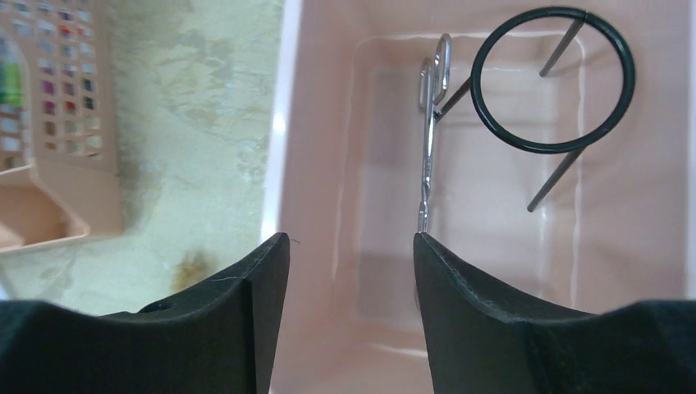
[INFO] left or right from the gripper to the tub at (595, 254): right
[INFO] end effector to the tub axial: 3.7 cm
